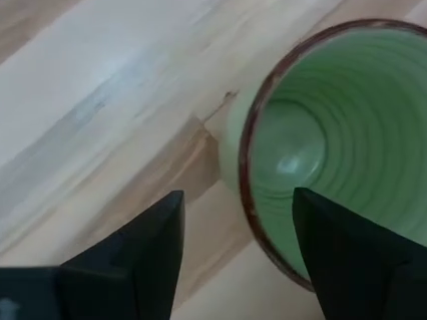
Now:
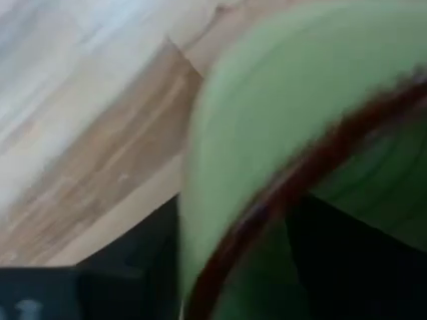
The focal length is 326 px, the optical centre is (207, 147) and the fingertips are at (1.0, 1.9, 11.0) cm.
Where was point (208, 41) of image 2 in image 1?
[220, 116]
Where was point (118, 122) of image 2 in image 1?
[157, 173]
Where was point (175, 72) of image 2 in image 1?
[199, 136]
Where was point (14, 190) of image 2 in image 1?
[79, 225]
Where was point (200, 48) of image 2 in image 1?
[214, 121]
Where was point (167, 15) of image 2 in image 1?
[193, 99]
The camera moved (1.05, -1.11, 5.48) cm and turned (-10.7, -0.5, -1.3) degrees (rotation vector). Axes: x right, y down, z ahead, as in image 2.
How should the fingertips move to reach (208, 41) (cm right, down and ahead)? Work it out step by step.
In image 1: (220, 116)
Lens distortion: small
Corrected for the turn = (220, 116) rotated by (10.7, 0.5, 1.3) degrees = (225, 53)
Parallax in x = 225 − 208 = 17 px
Pixels from centre = 225 − 207 = 18 px
Depth = (focal length × move right − pixels from centre × move ahead) ÷ parallax = (326 × 1.05 − 18 × 5.48) ÷ 17 = (342.3 − 98.64) ÷ 17 = 243.66 ÷ 17 = 14.3 cm
Right of the camera = (x − centre x) × depth ÷ focal length = (208 − 207) × 14.3 ÷ 326 = 0.0 cm
Down from the camera = (y − centre y) × depth ÷ focal length = (41 − 147) × 14.3 ÷ 326 = -4.6 cm
Offset = (right, down, depth) − fingertips = (0.0, -4.6, 14.3) − (1.0, 1.9, 11.0) = (-1.0, -6.5, 3.3) cm
Between the fingers? no
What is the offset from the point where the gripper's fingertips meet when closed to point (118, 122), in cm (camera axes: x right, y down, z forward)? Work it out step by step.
In image 1: (157, 173)
Lens distortion: small
Corrected for the turn = (157, 173) rotated by (10.7, 0.5, 1.3) degrees = (160, 111)
Parallax in x = 160 − 118 = 42 px
Pixels from centre = 160 − 207 = -47 px
Depth = (focal length × move right − pixels from centre × move ahead) ÷ parallax = (326 × 1.05 − (-47) × 5.48) ÷ 42 = (342.3 − (-257.56)) ÷ 42 = 599.86 ÷ 42 = 14.3 cm
Right of the camera = (x − centre x) × depth ÷ focal length = (118 − 207) × 14.3 ÷ 326 = -3.9 cm
Down from the camera = (y − centre y) × depth ÷ focal length = (122 − 147) × 14.3 ÷ 326 = -1.1 cm
Offset = (right, down, depth) − fingertips = (-3.9, -1.1, 14.3) − (1.0, 1.9, 11.0) = (-4.9, -3.0, 3.3) cm
Between the fingers? no
